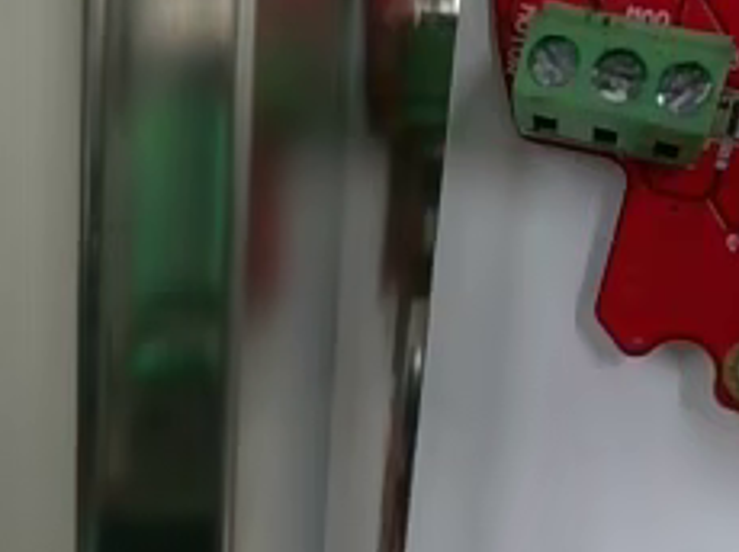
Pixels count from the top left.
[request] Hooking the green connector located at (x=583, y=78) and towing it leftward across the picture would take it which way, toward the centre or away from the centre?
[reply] toward the centre
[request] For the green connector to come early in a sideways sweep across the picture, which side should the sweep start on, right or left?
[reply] right
